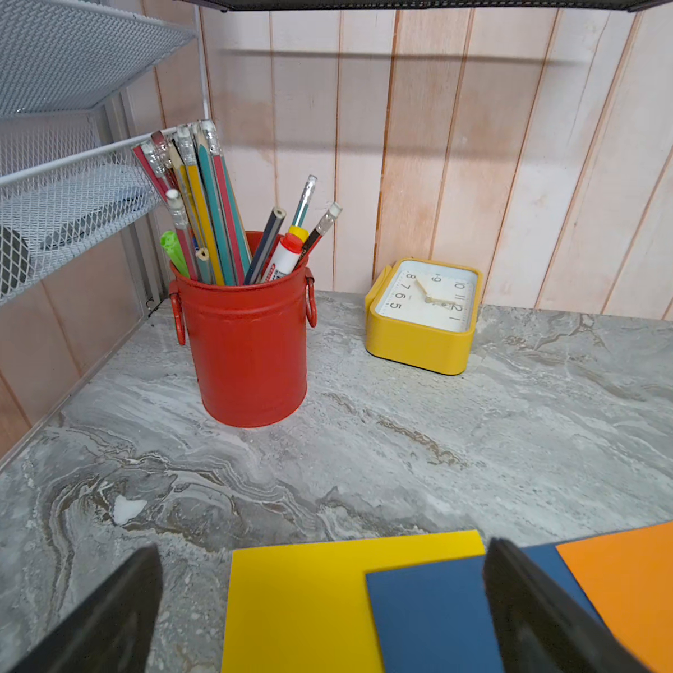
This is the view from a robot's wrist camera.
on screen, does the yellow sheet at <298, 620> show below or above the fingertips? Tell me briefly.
In the photo, the yellow sheet at <298, 620> is below the fingertips.
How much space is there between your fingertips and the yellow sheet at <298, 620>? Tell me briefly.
126 mm from the fingertips.
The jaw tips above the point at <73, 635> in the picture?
Yes.
